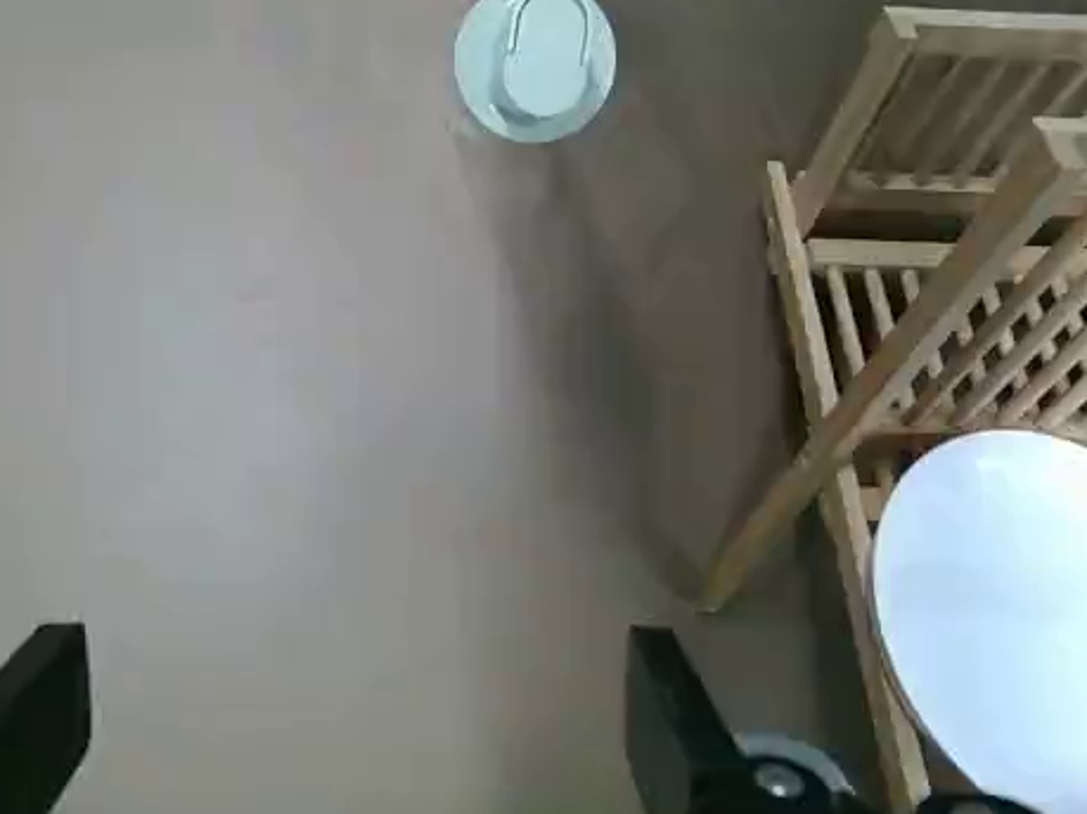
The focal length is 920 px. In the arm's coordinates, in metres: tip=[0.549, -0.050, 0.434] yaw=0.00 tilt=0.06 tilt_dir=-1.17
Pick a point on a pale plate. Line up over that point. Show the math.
Pale plate: at (1024, 637)
Going straight down, the gripper lands at: (394, 301)
Offset right in the picture ≈ 0.298 m
Offset up in the picture ≈ -0.135 m
Picture right, in the arm's axes = (cos(yaw), sin(yaw)) = (cos(0.00), sin(0.00)) = (1.000, 0.000)
Picture up, in the arm's axes = (-sin(yaw), cos(yaw)) = (0.000, 1.000)
Move = offset right × picture right + offset up × picture up = 0.298 × (1.000, 0.000) + (-0.135) × (0.000, 1.000) = (0.298, -0.135) m
New position = tip + move = (0.549, -0.050) + (0.298, -0.135) = (0.847, -0.185) m
Distance to move = √(0.298² + (-0.135)²) = 0.327 m
Lined up before the move (within 0.02 m)? 0.327 ≥ 0.02, so no
